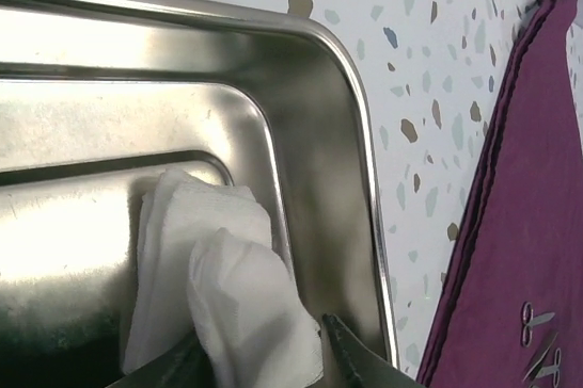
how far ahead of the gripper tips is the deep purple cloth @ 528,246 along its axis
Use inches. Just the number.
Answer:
8
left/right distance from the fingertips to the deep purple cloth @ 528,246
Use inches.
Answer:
right: 10
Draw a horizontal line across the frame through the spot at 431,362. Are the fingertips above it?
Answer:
yes
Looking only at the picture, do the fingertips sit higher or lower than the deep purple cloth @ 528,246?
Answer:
lower
